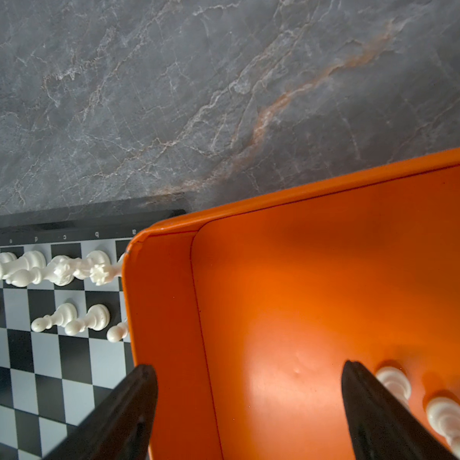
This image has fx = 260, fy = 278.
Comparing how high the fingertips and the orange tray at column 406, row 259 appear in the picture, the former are lower.
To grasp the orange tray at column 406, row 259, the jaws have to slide right.
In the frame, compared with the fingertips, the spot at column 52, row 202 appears higher.
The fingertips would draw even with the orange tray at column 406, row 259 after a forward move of 1.6 in.
